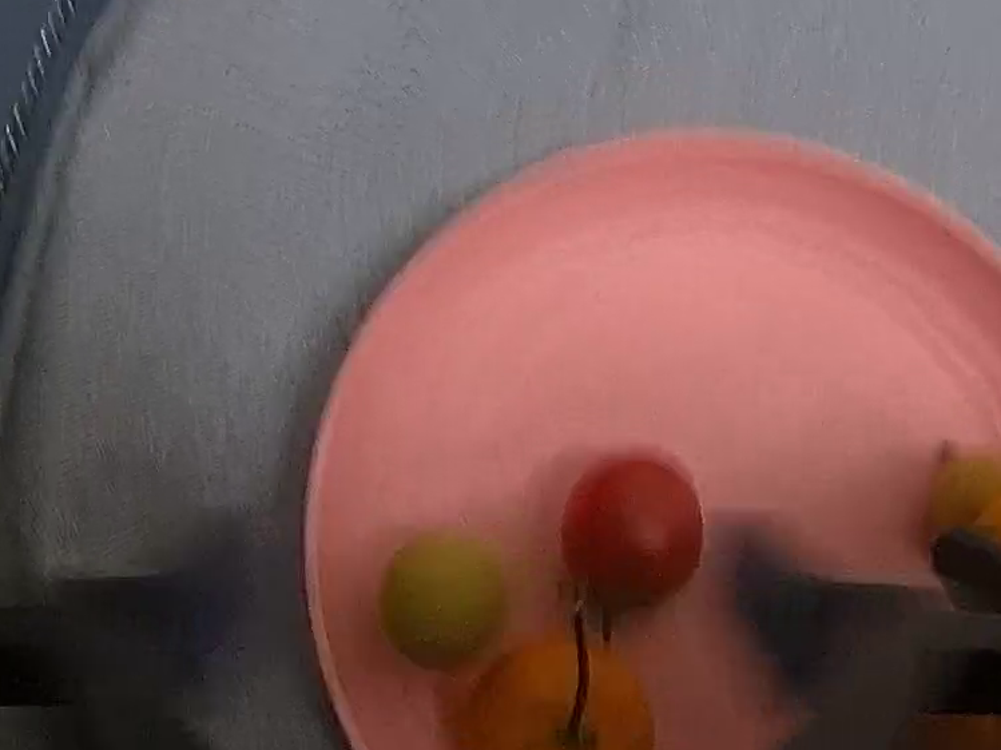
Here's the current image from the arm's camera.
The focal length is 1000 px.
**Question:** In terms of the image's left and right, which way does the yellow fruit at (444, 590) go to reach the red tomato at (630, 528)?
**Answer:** Right.

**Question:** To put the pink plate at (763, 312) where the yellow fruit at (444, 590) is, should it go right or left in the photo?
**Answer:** Left.

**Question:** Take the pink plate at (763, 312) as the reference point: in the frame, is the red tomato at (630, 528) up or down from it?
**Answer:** Down.

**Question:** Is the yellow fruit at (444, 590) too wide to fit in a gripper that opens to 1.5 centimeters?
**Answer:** Yes.

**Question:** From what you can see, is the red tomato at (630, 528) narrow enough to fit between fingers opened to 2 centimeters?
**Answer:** No.

